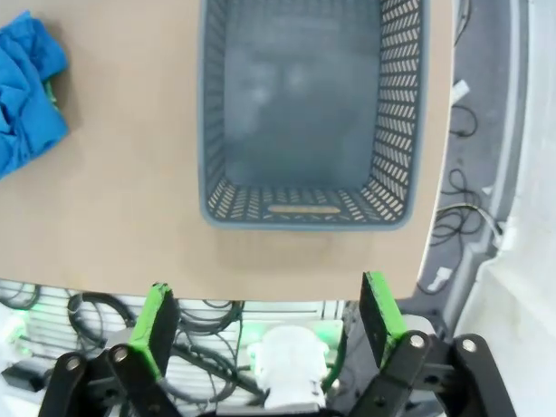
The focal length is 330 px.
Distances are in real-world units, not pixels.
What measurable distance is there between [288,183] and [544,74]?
1516mm

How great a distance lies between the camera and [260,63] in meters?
0.401

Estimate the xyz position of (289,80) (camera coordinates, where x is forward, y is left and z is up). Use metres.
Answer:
(0.408, -0.015, 0.168)

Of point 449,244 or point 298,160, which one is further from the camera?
point 449,244

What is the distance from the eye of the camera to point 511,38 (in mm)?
1222

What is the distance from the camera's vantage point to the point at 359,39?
39.2 centimetres

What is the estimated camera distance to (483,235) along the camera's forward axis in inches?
60.10

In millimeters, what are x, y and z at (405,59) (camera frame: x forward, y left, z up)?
(324, -142, 168)

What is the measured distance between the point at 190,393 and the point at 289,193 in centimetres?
64.1

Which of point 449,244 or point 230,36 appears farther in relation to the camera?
point 449,244

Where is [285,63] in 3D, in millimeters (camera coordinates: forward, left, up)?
(402, -10, 189)

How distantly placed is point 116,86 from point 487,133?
161.7cm

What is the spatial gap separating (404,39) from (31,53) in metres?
0.471

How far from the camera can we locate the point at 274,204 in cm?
39.7

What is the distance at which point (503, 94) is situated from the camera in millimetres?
1315

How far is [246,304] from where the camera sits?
2.200 feet

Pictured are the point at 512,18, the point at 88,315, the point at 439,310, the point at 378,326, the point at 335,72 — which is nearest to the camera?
the point at 378,326

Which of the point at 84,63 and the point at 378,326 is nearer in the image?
the point at 378,326

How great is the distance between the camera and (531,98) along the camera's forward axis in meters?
1.210

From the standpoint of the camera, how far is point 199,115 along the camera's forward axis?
0.977 ft

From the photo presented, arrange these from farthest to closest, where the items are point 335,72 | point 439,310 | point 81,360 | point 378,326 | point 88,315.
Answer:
point 439,310 > point 88,315 > point 335,72 > point 378,326 > point 81,360

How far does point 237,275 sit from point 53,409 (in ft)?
1.387

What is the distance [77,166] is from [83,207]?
0.064 m
